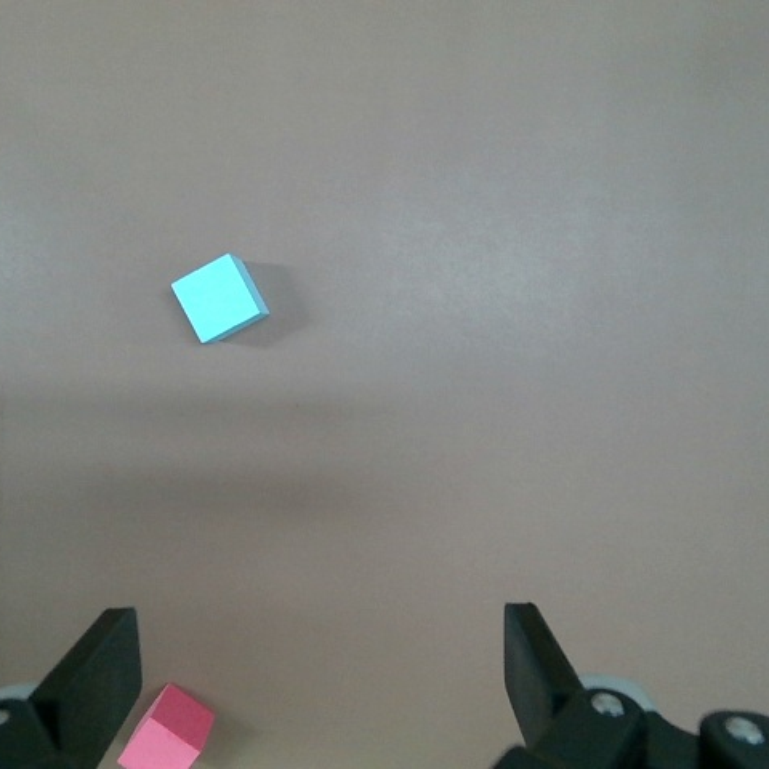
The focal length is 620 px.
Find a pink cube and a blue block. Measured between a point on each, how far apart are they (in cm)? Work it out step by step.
Pink cube: at (170, 737), depth ≈ 59.2 cm
Blue block: at (220, 297), depth ≈ 54.3 cm
Offset across the image ≈ 42.1 cm
Depth offset = 59.2 - 54.3 = 4.9 cm
Distance = √(offset across the image² + depth offset²) = √(42.1² + 4.9²) = 42.4 cm
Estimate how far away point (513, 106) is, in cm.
58.2
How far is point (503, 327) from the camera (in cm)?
60.3
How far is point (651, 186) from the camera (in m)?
0.586
